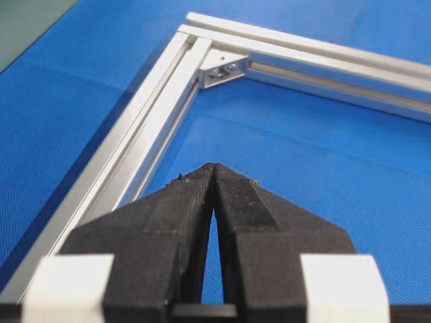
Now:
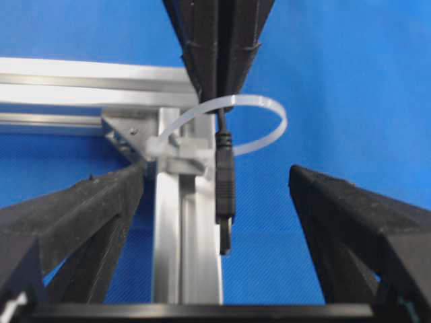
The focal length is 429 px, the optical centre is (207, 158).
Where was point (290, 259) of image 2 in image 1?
out of view
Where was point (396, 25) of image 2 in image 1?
out of view
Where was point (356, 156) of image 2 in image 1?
out of view
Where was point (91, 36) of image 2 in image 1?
out of view
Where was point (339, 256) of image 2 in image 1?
on the gripper
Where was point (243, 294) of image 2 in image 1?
out of view
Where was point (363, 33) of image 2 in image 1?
out of view
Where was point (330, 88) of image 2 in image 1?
out of view
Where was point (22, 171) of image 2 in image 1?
[408, 127]
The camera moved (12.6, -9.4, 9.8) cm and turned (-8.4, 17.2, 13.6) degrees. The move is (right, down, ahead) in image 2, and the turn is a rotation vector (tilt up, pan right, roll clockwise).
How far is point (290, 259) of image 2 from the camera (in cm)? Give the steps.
Match in image 1: out of view, so can't triangulate
Estimated depth ≈ 21.0 cm
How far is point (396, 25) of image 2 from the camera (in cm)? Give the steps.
Match in image 1: out of view, so can't triangulate
Estimated depth ≈ 32.0 cm
